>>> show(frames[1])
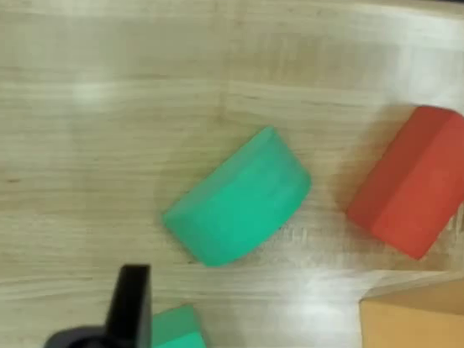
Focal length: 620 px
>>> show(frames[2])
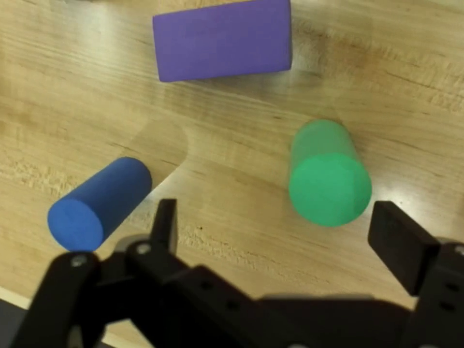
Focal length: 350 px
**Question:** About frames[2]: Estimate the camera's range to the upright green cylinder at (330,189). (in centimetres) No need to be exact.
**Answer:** 17

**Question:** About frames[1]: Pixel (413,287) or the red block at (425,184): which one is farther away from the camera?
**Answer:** pixel (413,287)

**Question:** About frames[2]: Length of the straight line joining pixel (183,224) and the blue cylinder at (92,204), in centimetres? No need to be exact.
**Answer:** 9

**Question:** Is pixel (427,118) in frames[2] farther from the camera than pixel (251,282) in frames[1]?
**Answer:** nope

